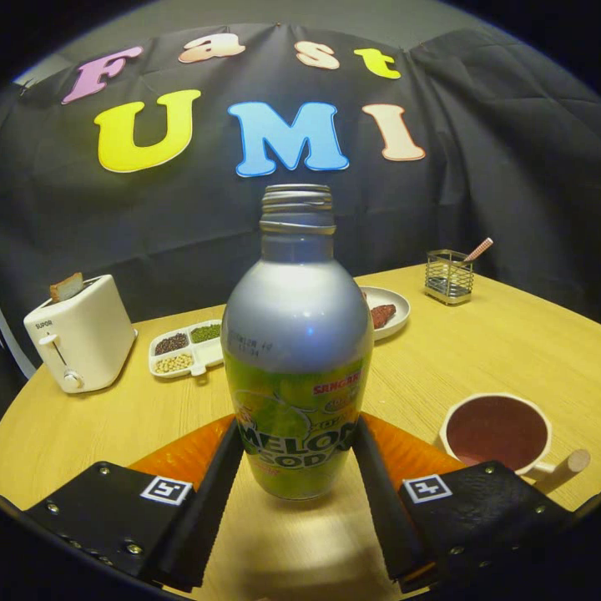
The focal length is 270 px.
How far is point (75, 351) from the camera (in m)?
0.295
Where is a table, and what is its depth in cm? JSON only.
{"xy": [508, 351], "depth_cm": 29.4}
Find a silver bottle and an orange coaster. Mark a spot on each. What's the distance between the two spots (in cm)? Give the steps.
Silver bottle: pixel (297, 335), depth ≈ 8.4 cm
Orange coaster: pixel (179, 457), depth ≈ 9.2 cm
Gap across the image ≈ 8.0 cm
Depth gap = 9.2 − 8.4 = 0.8 cm
Distance = √(gap across the image² + depth gap²) = √(8.0² + 0.8²) = 8.0 cm
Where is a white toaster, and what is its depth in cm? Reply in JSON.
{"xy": [83, 335], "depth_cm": 30.2}
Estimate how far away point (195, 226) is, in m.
0.591
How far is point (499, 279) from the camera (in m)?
0.729
